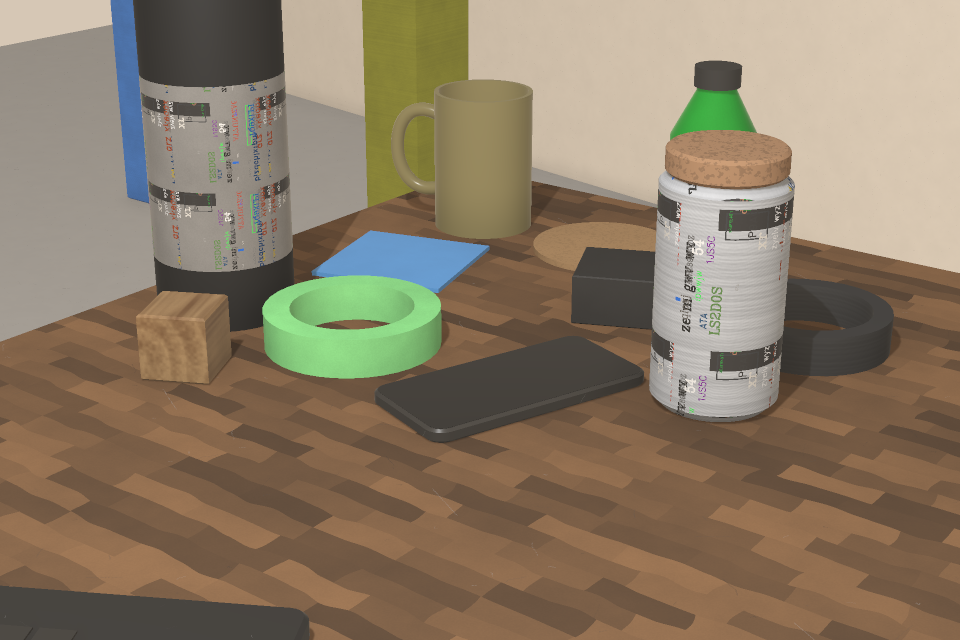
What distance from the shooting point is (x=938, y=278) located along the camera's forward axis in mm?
1051

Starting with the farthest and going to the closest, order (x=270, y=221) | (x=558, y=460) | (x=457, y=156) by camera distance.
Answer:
(x=457, y=156), (x=270, y=221), (x=558, y=460)

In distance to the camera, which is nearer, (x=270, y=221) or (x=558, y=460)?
(x=558, y=460)

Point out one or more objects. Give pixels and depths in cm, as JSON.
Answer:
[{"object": "tile", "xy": [404, 259], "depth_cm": 107.7}, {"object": "jar", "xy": [721, 274], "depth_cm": 80.3}]

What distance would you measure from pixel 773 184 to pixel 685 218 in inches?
1.90

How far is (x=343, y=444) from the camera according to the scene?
81.5cm

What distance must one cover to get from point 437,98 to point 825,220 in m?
2.746

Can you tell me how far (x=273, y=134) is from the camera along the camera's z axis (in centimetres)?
93.6

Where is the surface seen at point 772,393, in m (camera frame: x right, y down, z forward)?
(0.160, 0.040, 0.844)

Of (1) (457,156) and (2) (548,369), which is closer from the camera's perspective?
(2) (548,369)

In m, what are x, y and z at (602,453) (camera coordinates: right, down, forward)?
(0.064, 0.070, 0.806)

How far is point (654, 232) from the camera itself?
1.129 metres

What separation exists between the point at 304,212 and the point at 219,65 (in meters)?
3.167

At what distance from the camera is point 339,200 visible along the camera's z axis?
4146mm

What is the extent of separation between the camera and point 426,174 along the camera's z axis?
9.086ft

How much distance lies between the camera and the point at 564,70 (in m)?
4.252

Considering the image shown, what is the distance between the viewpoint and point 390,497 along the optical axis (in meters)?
0.761

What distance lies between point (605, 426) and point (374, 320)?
20.5 centimetres
